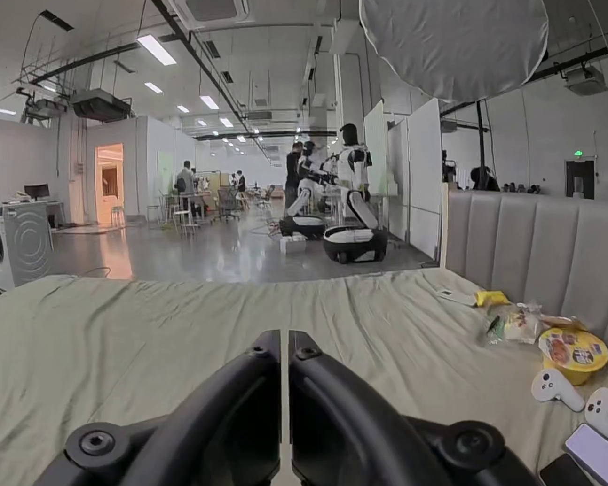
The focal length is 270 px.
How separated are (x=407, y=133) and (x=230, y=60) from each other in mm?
5638

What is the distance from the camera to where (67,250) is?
339.5 cm

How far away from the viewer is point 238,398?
0.07 m

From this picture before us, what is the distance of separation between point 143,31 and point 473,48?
5.22 meters

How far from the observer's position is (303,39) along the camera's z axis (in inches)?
205.52

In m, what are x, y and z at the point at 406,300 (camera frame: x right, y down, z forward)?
(0.335, 0.193, 0.831)

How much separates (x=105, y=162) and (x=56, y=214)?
6.741 ft

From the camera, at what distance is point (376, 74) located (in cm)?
534.5

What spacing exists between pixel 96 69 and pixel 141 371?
309.17 inches

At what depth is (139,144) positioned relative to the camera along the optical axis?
5730 mm

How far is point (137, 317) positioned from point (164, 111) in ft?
25.46

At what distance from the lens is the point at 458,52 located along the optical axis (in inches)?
32.07

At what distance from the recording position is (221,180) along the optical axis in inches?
248.53

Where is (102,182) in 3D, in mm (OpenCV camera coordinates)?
(-5615, -1582, 5894)

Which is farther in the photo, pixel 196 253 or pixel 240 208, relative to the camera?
pixel 240 208

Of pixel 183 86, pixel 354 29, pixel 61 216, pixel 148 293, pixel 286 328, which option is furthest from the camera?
pixel 183 86

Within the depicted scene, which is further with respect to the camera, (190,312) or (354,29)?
(354,29)

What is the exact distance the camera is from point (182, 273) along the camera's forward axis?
9.147 feet

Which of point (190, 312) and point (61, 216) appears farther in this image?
point (61, 216)

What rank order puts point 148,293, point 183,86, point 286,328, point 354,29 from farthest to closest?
point 183,86
point 354,29
point 148,293
point 286,328

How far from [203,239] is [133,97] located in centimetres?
511.3

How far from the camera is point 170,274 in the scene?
2729mm

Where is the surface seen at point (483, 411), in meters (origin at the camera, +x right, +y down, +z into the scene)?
(0.319, 0.304, 0.345)
